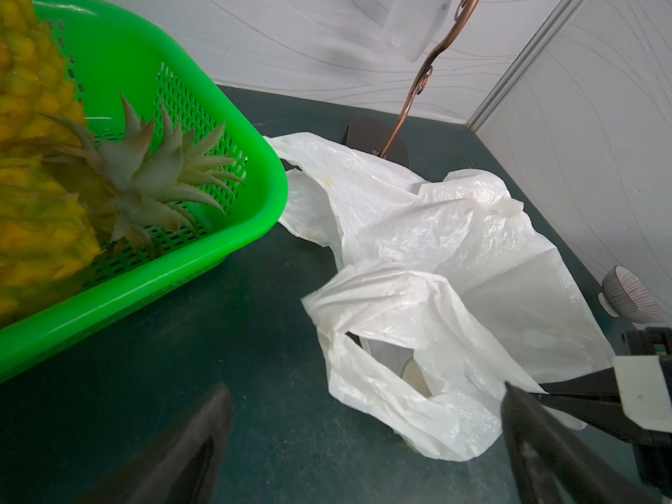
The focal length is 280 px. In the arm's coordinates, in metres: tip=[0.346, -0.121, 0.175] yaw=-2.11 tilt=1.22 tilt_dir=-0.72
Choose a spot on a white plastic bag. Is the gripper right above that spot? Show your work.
White plastic bag: at (458, 237)
Going straight down, the gripper lands at: (267, 456)
Gap right in the image ≈ 0.150 m
Gap up in the image ≈ 0.186 m
Image right, in the arm's axes = (cos(yaw), sin(yaw)) = (cos(-2.11), sin(-2.11)) = (-0.513, -0.858)
Image up, in the arm's axes = (-sin(yaw), cos(yaw)) = (0.858, -0.513)
Move = gap right · image right + gap up · image up = 0.150 · (-0.513, -0.858) + 0.186 · (0.858, -0.513) = (0.083, -0.224) m
Target = tip + move = (0.346, -0.121) + (0.083, -0.224) = (0.429, -0.345) m
Distance to move = √(0.083² + (-0.224)²) = 0.239 m
Lined up (within 0.02 m)? 0.239 ≥ 0.02, so no
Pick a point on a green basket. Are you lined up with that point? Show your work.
Green basket: at (122, 55)
Going straight down, the gripper lands at: (267, 456)
Gap right in the image ≈ -0.207 m
Gap up in the image ≈ 0.268 m
Image right, in the arm's axes = (cos(yaw), sin(yaw)) = (cos(-2.11), sin(-2.11)) = (-0.513, -0.858)
Image up, in the arm's axes = (-sin(yaw), cos(yaw)) = (0.858, -0.513)
Move = gap right · image right + gap up · image up = -0.207 · (-0.513, -0.858) + 0.268 · (0.858, -0.513) = (0.336, 0.040) m
Target = tip + move = (0.346, -0.121) + (0.336, 0.040) = (0.682, -0.081) m
Distance to move = √(0.336² + 0.040²) = 0.338 m
Lined up (within 0.02 m)? 0.338 ≥ 0.02, so no
